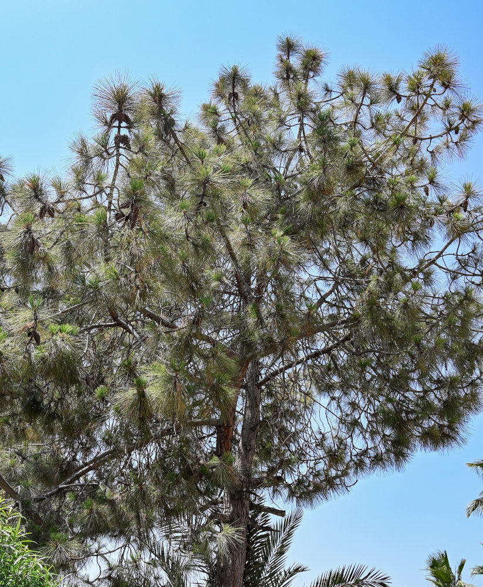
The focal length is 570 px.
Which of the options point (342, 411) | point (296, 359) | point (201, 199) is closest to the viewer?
point (201, 199)

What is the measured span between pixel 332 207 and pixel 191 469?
2641 millimetres

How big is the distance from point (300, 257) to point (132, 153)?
1.70 metres

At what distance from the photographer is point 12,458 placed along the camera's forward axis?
6004mm

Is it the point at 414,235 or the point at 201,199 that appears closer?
the point at 201,199

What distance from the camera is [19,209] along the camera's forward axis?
4.28 metres

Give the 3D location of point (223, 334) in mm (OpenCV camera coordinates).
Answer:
(-166, 373, 5223)

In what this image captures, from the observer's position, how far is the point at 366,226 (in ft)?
17.7

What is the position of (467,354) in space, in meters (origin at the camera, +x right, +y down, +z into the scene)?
(2.16, 0.59, 5.46)

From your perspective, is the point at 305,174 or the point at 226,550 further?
the point at 305,174

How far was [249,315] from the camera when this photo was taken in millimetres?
4262

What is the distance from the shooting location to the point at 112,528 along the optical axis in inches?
191

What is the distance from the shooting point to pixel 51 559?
4168mm

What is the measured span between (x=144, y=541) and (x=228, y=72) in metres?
5.20

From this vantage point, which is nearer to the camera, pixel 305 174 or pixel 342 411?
pixel 305 174

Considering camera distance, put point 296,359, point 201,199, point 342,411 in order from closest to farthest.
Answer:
1. point 201,199
2. point 296,359
3. point 342,411

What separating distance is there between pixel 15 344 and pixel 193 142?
3.28m

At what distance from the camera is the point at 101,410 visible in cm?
464

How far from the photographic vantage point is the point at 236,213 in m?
4.41

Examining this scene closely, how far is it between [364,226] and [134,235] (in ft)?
8.40

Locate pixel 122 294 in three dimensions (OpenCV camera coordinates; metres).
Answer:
(-0.79, 0.01, 3.78)

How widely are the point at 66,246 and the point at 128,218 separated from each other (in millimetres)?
802

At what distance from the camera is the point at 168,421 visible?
454cm
